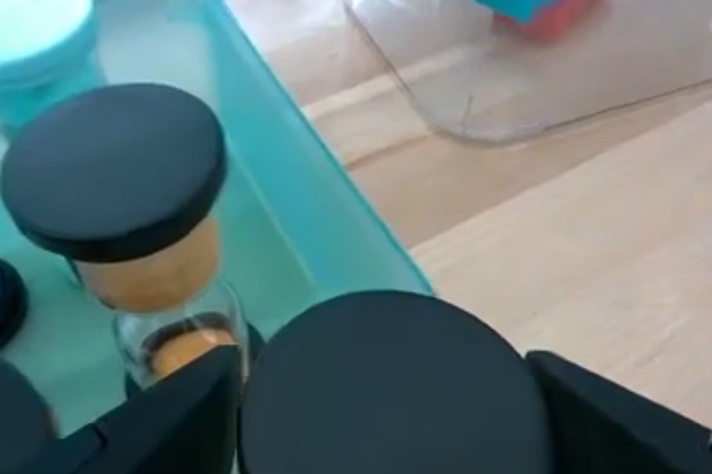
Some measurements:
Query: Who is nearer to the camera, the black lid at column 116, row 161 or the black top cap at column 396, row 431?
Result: the black top cap
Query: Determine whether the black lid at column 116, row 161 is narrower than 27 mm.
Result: no
